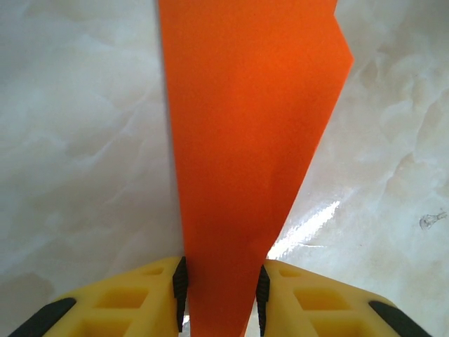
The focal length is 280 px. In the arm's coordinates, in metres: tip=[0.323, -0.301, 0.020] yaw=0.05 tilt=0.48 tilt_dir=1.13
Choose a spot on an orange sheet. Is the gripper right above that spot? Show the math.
Orange sheet: pixel (257, 68)
Spot straight below the gripper: (219, 266)
Gap right in the picture: about 0.013 m
Gap up in the picture: about 0.069 m
Picture right, in the arm's axes = (cos(yaw), sin(yaw)) = (cos(0.05), sin(0.05)) = (0.999, 0.050)
Picture up, in the arm's axes = (-sin(yaw), cos(yaw)) = (-0.050, 0.999)
Move = gap right * picture right + gap up * picture up = 0.013 * (0.999, 0.050) + 0.069 * (-0.050, 0.999) = (0.010, 0.070) m
Goal = tip + move = (0.323, -0.301) + (0.010, 0.070) = (0.333, -0.231) m
Distance to move = sqrt(0.010^2 + 0.070^2) = 0.071 m
Lined up (within 0.02 m)? 0.071 >= 0.02, so no
